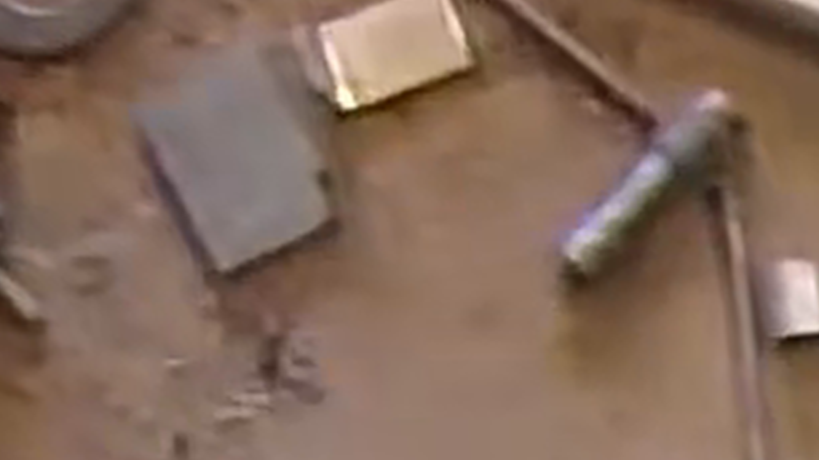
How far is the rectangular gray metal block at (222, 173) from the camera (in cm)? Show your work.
Opposite edges: (205, 54), (295, 249)
Real size ~ 4.7 cm
Size in pixels = sqrt((295 - 205)**2 + (249 - 54)**2) = 215 px
Focal length ~ 2070 px
Depth = focal length * real size / size in pixels = 2070 * 4.7 / 215 = 45.3 cm
